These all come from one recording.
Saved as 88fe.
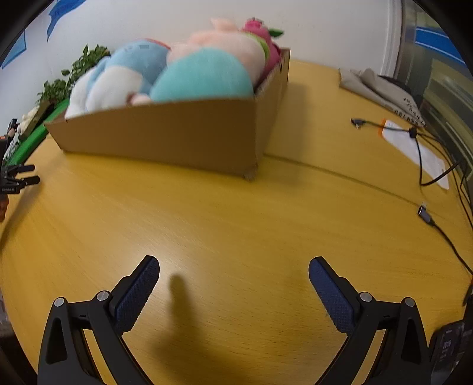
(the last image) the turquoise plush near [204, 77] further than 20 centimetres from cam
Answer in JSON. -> {"result": false}
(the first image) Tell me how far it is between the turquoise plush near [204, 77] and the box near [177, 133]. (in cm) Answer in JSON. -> {"result_cm": 5}
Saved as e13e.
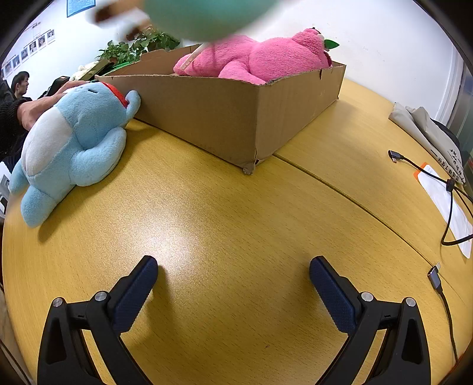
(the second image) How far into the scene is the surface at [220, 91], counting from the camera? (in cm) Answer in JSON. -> {"result_cm": 11}
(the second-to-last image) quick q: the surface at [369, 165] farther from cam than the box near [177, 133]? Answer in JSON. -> {"result": true}
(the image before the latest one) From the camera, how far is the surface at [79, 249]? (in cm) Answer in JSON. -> {"result_cm": 14}
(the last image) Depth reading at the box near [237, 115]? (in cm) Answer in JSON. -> {"result_cm": 12}
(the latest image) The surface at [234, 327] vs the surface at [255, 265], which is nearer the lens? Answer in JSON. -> {"result": "surface at [234, 327]"}
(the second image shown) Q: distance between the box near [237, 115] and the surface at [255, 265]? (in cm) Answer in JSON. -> {"result_cm": 11}
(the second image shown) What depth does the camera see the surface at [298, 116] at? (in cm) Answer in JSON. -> {"result_cm": 18}
